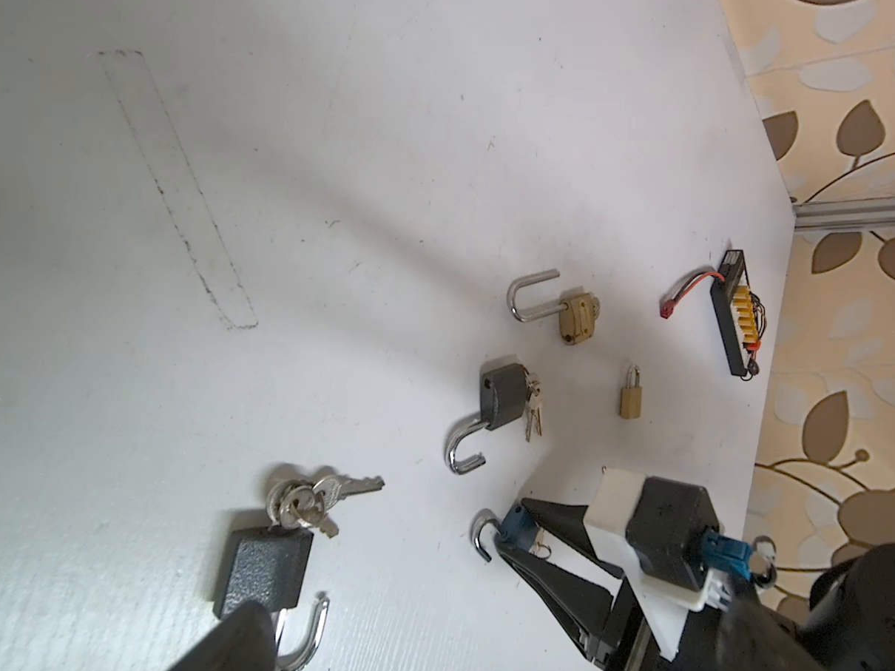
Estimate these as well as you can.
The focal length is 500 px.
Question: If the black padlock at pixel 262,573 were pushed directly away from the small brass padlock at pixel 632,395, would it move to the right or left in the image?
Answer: left

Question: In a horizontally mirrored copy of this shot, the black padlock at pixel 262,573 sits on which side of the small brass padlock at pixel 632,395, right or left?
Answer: right

